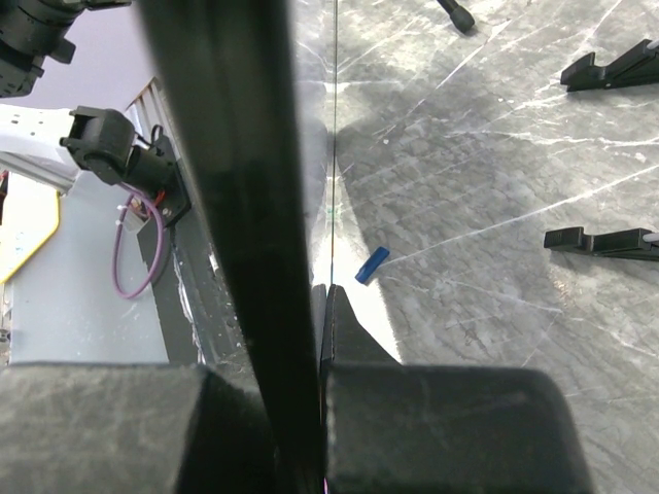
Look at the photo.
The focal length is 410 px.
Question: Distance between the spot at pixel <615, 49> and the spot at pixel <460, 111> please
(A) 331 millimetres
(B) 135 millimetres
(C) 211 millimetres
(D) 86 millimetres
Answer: (B) 135 millimetres

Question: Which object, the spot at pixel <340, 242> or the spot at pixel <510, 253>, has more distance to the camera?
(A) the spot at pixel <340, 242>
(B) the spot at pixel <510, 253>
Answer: (A) the spot at pixel <340, 242>

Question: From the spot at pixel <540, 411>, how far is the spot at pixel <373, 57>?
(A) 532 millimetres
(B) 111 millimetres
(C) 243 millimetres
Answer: (A) 532 millimetres

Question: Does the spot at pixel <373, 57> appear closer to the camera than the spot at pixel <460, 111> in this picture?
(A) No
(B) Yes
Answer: (A) No

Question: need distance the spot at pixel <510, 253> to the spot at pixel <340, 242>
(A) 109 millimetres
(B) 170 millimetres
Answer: (B) 170 millimetres

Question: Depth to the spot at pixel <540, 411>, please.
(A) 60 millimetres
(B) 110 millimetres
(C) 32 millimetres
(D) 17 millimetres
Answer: (C) 32 millimetres

